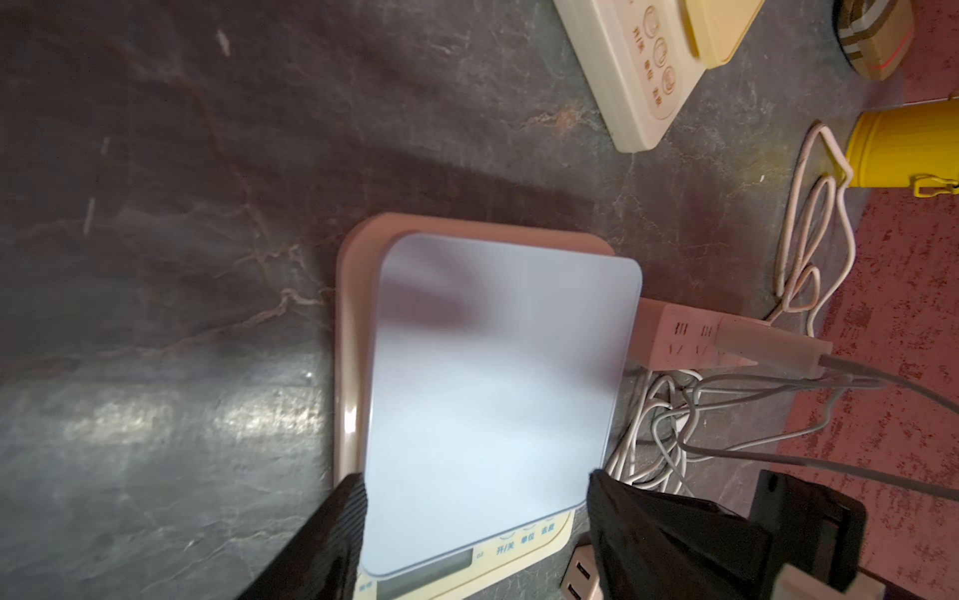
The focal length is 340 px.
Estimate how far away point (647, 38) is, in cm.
16.4
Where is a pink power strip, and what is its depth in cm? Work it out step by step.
Location: (674, 330)
Endpoints: (692, 368), (703, 309)
Span in pixels = √((703 - 692)² + (368 - 309)²) = 60 px
True span ≈ 4.3 cm
Depth = focal length × true span / span in pixels = 340 × 4.3 / 60 = 24.4 cm
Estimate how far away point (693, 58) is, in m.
0.186
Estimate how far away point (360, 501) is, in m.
0.092
